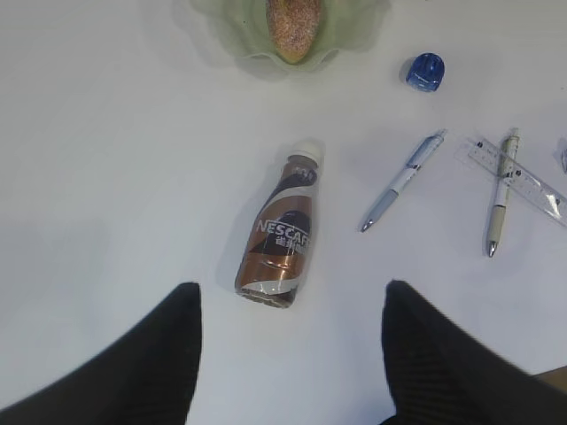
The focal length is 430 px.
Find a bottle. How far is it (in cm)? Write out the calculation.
Position in the image: (281, 233)
Opposite edges: (259, 212), (314, 230)
Size in pixels = √((314 - 259)² + (230 - 212)²) = 58 px
Real size ≈ 5.6 cm
Depth = focal length × real size / size in pixels = 430 × 5.6 / 58 = 41.5 cm
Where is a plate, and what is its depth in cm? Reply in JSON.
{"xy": [350, 35], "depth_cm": 50.9}
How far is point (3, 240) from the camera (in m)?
0.45
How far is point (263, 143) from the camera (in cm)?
48.0
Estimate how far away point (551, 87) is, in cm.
50.2
